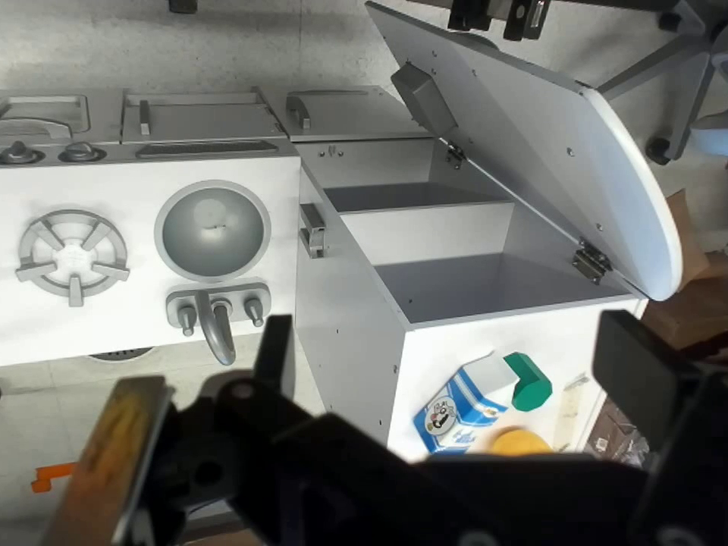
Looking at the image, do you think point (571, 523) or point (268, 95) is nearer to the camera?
point (571, 523)

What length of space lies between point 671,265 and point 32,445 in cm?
160.7

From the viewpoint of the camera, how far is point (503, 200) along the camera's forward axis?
77.5cm

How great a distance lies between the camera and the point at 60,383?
1398 millimetres

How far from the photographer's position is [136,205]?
73.4 centimetres

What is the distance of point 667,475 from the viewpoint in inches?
3.34

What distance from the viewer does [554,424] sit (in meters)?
0.629

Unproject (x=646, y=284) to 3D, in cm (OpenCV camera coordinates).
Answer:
(27.2, 1.1, 54.6)

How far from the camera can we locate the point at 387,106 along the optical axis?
108.2cm

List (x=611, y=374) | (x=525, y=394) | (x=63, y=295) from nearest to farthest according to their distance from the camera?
(x=611, y=374) < (x=525, y=394) < (x=63, y=295)

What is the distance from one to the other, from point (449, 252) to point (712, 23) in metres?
0.986

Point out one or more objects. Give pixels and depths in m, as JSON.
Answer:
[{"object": "carton", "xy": [468, 402], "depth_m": 0.501}]

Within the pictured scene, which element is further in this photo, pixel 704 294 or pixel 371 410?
pixel 704 294

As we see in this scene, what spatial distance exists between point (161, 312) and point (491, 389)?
1.755 ft

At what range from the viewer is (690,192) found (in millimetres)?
1811

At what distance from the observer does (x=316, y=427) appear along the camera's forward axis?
3.80 inches

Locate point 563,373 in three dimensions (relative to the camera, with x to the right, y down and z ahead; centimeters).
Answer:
(20.7, 10.4, 58.4)

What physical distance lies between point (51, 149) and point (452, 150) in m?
0.574
